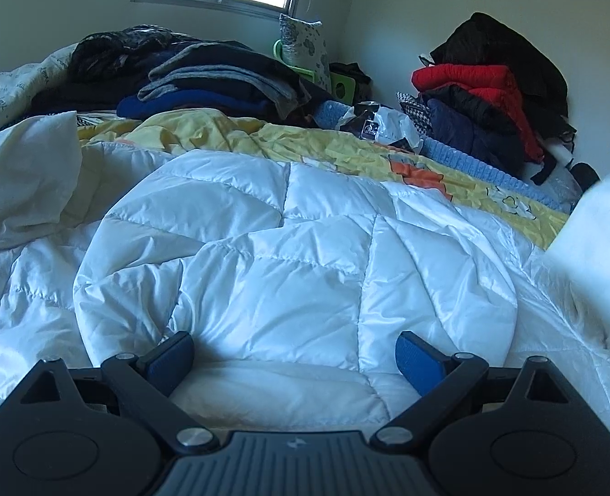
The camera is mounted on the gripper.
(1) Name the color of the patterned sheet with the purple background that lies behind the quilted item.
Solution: The patterned sheet is yellow, not purple.
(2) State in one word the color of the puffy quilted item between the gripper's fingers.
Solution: White
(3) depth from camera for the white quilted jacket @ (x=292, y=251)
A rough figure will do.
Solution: ~7 in
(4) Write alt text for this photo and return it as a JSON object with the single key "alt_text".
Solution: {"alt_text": "A robot gripper in front of a white quilted item on a bed, with piles of dark and red clothes behind it."}
